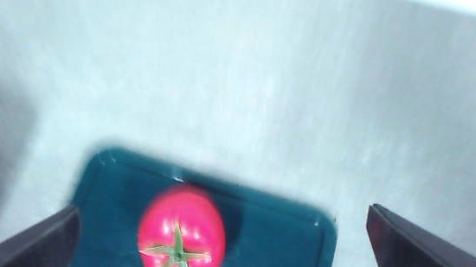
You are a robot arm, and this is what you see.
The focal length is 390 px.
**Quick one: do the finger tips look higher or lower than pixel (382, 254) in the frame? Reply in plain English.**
The finger tips are higher in the frame.

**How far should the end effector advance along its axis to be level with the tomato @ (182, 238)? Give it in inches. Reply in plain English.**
Only counting the approach direction, the tomato @ (182, 238) is forward of the fingertip plane by 6.4 in.

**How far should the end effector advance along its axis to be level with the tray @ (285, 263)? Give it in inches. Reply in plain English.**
Only counting the approach direction, the tray @ (285, 263) is forward of the fingertip plane by 7.9 in.

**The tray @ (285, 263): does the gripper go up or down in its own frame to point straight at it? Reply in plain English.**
In the gripper frame, the vertical direction toward the tray @ (285, 263) is down.

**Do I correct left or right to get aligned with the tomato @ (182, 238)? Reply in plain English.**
Aligning the TCP with the tomato @ (182, 238) requires a shift to the left.

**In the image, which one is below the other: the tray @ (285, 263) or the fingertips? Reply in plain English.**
In the image, the tray @ (285, 263) is below the fingertips.

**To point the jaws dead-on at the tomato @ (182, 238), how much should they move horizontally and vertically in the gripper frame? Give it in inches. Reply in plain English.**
To center the tomato @ (182, 238) on the tool axis, the gripper moves 1.4 in to the left and 5.3 in down.

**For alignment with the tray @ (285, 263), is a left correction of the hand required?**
no

